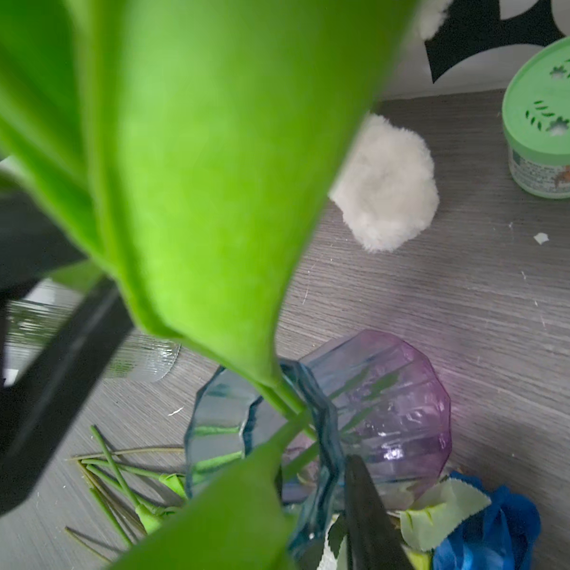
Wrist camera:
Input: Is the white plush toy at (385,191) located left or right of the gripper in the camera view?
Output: Right
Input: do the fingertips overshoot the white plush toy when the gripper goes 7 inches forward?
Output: Yes
